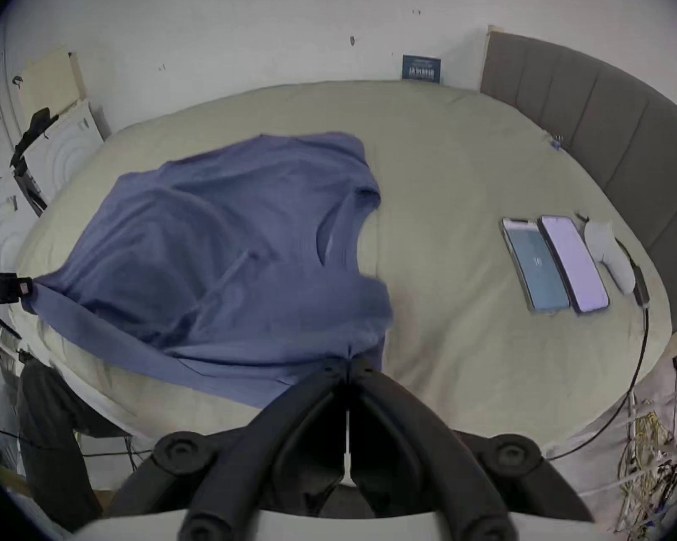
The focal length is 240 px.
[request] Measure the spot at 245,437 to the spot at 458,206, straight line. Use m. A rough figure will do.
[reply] 0.34 m or so.
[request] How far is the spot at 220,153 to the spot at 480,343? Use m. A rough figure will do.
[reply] 0.50 m
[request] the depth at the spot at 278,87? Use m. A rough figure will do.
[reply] 0.78 m.
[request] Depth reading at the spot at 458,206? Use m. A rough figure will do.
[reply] Maybe 0.30 m.
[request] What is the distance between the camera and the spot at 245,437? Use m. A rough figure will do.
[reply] 0.05 m.
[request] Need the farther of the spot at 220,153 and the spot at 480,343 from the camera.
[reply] The spot at 220,153 is more distant.
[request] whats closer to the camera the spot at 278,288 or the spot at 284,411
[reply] It's the spot at 284,411.
